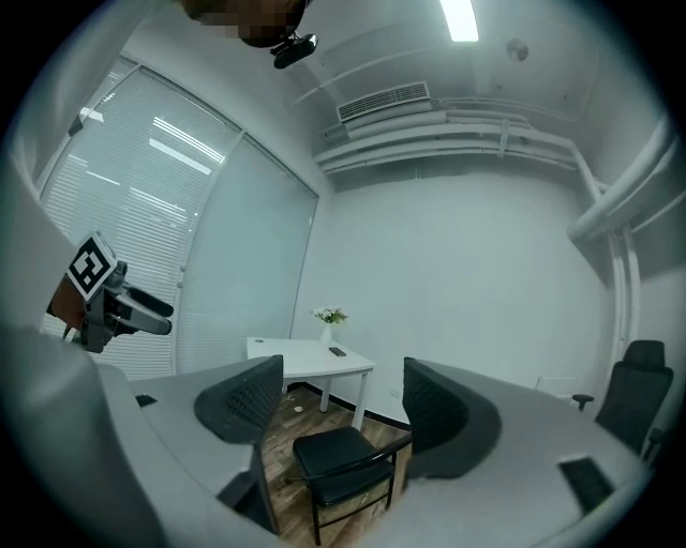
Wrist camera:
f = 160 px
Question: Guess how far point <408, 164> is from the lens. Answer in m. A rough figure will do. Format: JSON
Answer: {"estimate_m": 1.7}

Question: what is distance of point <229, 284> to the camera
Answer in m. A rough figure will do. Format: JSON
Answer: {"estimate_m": 1.1}

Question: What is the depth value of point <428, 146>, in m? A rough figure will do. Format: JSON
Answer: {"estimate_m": 1.2}

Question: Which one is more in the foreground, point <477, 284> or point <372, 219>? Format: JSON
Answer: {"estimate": "point <477, 284>"}

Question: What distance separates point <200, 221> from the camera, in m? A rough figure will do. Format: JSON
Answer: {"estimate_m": 0.9}

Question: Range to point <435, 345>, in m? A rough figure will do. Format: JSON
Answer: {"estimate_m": 1.2}

